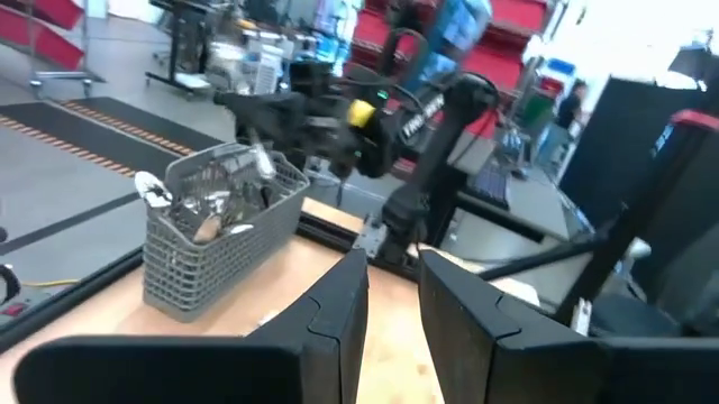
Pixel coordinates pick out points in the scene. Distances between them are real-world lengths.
line length pixel (123, 204) to pixel (67, 230) = 0.4m
pixel (63, 184) depth estimate = 2.1m
point-to-point distance pixel (63, 184)–pixel (187, 23) = 2.6m
spatial distance pixel (139, 31) to pixel (581, 237) = 6.2m
pixel (6, 157) camera distance = 2.2m
measured depth of pixel (67, 230) = 1.8m
measured depth of pixel (139, 31) = 5.1m
pixel (581, 237) z distance from camera = 0.7m
